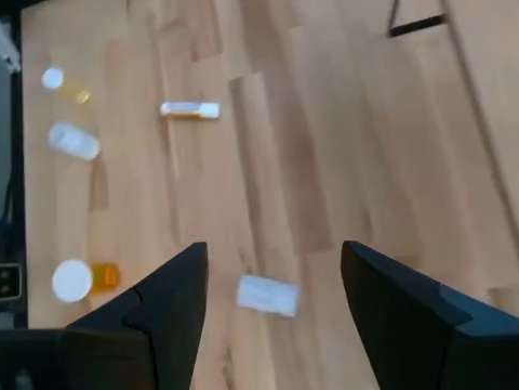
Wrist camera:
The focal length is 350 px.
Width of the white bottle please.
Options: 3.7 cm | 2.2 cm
3.7 cm
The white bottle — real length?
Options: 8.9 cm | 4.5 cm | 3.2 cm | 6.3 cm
6.3 cm
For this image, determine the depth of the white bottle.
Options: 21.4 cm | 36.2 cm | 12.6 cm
36.2 cm
